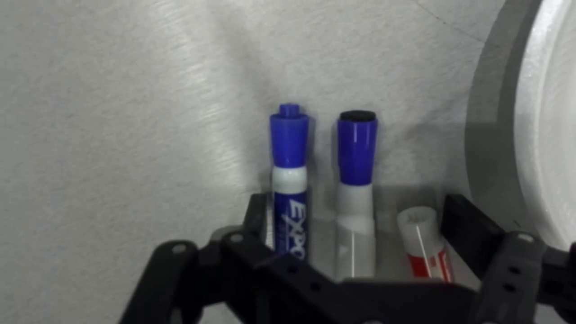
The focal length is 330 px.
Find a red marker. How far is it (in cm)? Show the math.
Pixel: (425, 248)
Edge pixels: (405, 252), (444, 240)
Size in the image = √((444 − 405)² + (252 − 240)²) = 41 px
True size ≈ 1.9 cm
Distance = focal length × true size ÷ size in the image = 330 × 1.9 ÷ 41 = 15.3 cm
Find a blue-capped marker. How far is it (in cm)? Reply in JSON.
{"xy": [357, 153], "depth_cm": 14.8}
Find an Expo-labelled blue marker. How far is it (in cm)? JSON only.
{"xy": [289, 144], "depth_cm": 14.8}
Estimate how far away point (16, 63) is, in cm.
16.2
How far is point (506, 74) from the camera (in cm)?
14.9
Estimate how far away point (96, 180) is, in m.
0.18
